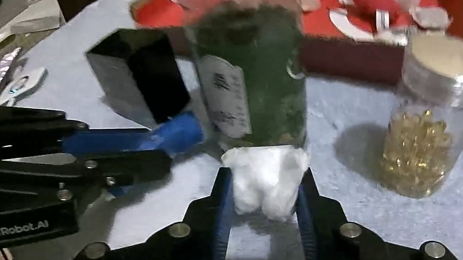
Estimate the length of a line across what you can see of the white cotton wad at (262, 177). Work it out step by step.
Actual size ≈ 2.7 cm
Edge pixels: (257, 210), (267, 146)
Apparent size = √((267 - 257)² + (210 - 146)²) = 65 px
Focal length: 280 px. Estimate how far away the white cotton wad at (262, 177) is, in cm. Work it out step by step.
Depth = focal length · actual size / apparent size = 280 · 2.7 / 65 = 11.6 cm
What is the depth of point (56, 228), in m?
0.08
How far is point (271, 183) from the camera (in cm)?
10.8
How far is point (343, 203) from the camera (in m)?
0.14
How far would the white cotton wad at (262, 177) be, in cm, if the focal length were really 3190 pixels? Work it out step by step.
Depth = focal length · actual size / apparent size = 3190 · 2.7 / 65 = 132.5 cm
